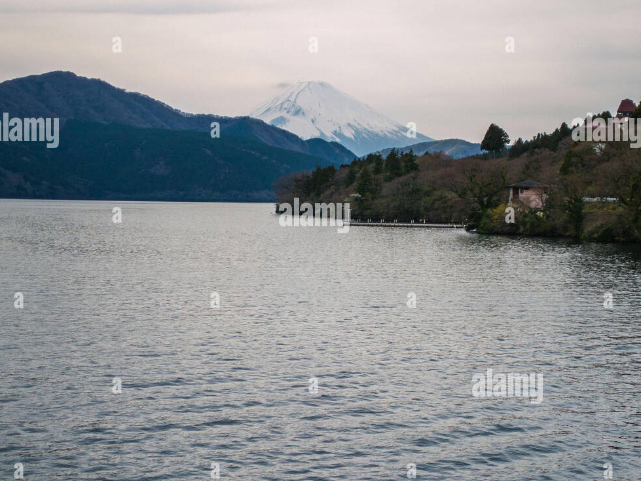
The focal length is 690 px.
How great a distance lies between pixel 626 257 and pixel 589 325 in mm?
45563

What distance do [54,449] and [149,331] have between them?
55.4ft

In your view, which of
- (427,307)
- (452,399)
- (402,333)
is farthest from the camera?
(427,307)

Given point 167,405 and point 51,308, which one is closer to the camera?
point 167,405

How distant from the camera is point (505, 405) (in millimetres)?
23745

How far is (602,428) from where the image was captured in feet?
70.7

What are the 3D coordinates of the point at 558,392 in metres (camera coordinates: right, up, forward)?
(8.77, -5.61, 25.42)

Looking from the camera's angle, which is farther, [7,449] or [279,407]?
[279,407]

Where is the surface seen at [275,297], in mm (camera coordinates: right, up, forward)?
(-3235, -4104, 49251)

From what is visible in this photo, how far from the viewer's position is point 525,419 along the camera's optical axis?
2240cm

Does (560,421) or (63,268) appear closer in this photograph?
(560,421)

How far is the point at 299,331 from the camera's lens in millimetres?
36420

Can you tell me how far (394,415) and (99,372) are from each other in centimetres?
1209

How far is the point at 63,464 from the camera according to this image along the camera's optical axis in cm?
1797

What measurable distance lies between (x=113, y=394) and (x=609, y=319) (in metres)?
29.7

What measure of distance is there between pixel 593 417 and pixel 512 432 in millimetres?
3440

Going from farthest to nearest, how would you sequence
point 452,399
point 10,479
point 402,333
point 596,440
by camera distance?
point 402,333, point 452,399, point 596,440, point 10,479

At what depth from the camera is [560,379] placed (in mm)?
27260

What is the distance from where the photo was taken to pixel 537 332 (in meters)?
37.1

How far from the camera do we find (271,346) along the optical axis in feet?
107

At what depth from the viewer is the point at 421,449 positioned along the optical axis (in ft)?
64.1

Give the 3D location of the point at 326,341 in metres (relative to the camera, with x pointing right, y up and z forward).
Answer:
(0.29, -5.00, 34.02)

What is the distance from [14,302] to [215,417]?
2656 centimetres
